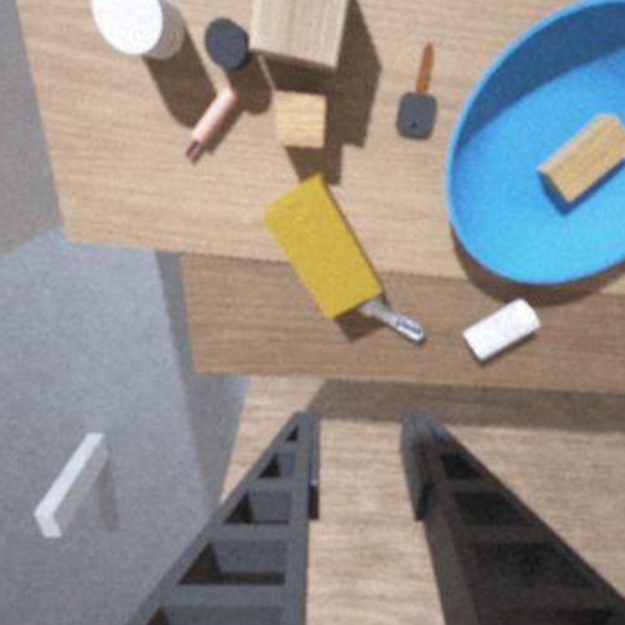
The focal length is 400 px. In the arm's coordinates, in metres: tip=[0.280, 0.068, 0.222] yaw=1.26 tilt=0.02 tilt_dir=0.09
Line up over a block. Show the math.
Block: pixel (322, 247)
Where the gripper would land: (338, 241)
Gap right in the image ≈ -0.010 m
Gap up in the image ≈ -0.004 m
Image right, in the arm's axes = (cos(yaw), sin(yaw)) = (cos(1.26), sin(1.26)) = (0.306, 0.952)
Image up, in the arm's axes = (-sin(yaw), cos(yaw)) = (-0.952, 0.306)
Move = gap right * image right + gap up * image up = -0.010 * (0.306, 0.952) + (-0.004) * (-0.952, 0.306) = (0.001, -0.011) m
Target = tip + move = (0.280, 0.068) + (0.001, -0.011) = (0.281, 0.057) m
Length of the move = sqrt(0.001^2 + (-0.011)^2) = 0.011 m
Already lined up (within 0.02 m)? 0.011 < 0.02, so yes
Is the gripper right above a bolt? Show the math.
Bolt: pixel (390, 317)
Where the gripper would land: (338, 241)
Gap right in the image ≈ 0.042 m
Gap up in the image ≈ -0.069 m
Image right, in the arm's axes = (cos(yaw), sin(yaw)) = (cos(1.26), sin(1.26)) = (0.306, 0.952)
Image up, in the arm's axes = (-sin(yaw), cos(yaw)) = (-0.952, 0.306)
Move = gap right * image right + gap up * image up = 0.042 * (0.306, 0.952) + (-0.069) * (-0.952, 0.306) = (0.079, 0.019) m
Target = tip + move = (0.280, 0.068) + (0.079, 0.019) = (0.359, 0.087) m
Length of the move = sqrt(0.079^2 + 0.019^2) = 0.081 m
Lined up (within 0.02 m)? 0.081 >= 0.02, so no
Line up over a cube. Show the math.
Cube: pixel (300, 120)
Where the gripper would land: (338, 241)
Gap right in the image ≈ -0.024 m
Gap up in the image ≈ 0.067 m
Image right, in the arm's axes = (cos(yaw), sin(yaw)) = (cos(1.26), sin(1.26)) = (0.306, 0.952)
Image up, in the arm's axes = (-sin(yaw), cos(yaw)) = (-0.952, 0.306)
Move = gap right * image right + gap up * image up = -0.024 * (0.306, 0.952) + 0.067 * (-0.952, 0.306) = (-0.071, -0.002) m
Target = tip + move = (0.280, 0.068) + (-0.071, -0.002) = (0.209, 0.066) m
Length of the move = sqrt((-0.071)^2 + (-0.002)^2) = 0.071 m
Already lined up (within 0.02 m)? 0.071 >= 0.02, so no
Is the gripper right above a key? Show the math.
Key: pixel (418, 102)
Where the gripper would land: (338, 241)
Gap right in the image ≈ 0.049 m
Gap up in the image ≈ 0.077 m
Image right, in the arm's axes = (cos(yaw), sin(yaw)) = (cos(1.26), sin(1.26)) = (0.306, 0.952)
Image up, in the arm's axes = (-sin(yaw), cos(yaw)) = (-0.952, 0.306)
Move = gap right * image right + gap up * image up = 0.049 * (0.306, 0.952) + 0.077 * (-0.952, 0.306) = (-0.058, 0.070) m
Target = tip + move = (0.280, 0.068) + (-0.058, 0.070) = (0.222, 0.138) m
Length of the move = sqrt((-0.058)^2 + 0.070^2) = 0.091 m
Lined up (within 0.02 m)? 0.091 >= 0.02, so no
